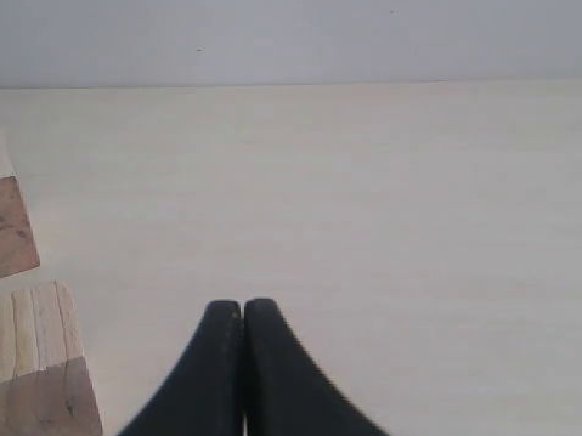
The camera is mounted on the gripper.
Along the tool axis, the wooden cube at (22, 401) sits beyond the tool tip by 13cm.
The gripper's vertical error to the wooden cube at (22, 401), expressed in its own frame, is 12cm down.
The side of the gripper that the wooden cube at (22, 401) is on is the left.
